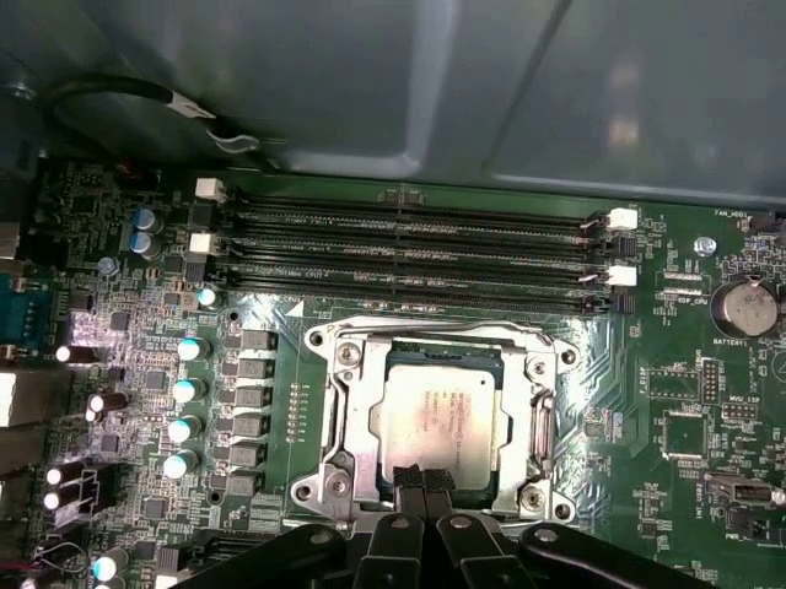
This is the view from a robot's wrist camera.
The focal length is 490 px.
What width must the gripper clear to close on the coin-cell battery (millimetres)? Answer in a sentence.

To fit around the coin-cell battery, the fingers should spread 24 mm.

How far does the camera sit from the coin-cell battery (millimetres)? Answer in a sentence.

The distance from the camera to the coin-cell battery is 179 mm.

